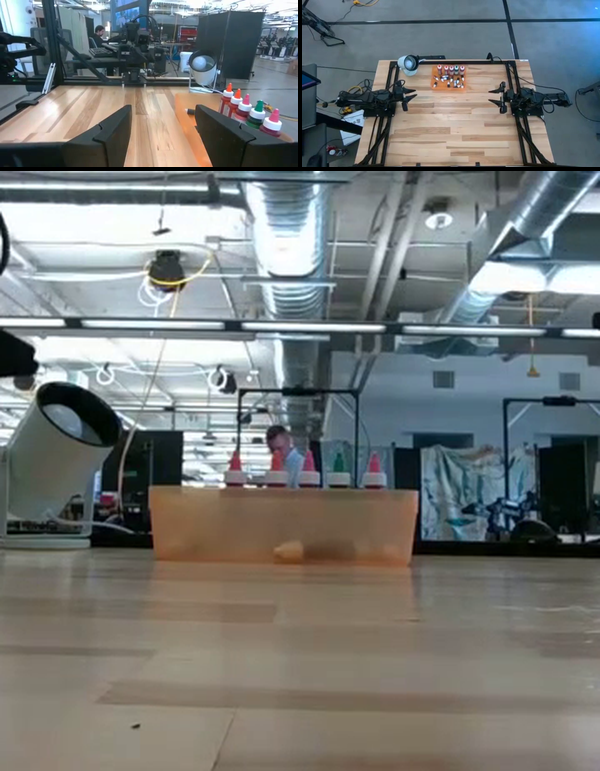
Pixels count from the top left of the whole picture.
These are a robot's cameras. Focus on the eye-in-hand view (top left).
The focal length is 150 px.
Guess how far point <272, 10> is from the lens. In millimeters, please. 4001
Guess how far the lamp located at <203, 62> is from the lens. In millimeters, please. 646
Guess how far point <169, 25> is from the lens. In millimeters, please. 4203
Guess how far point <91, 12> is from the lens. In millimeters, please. 3843
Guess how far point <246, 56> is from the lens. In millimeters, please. 3565
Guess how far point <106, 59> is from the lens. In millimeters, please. 1119
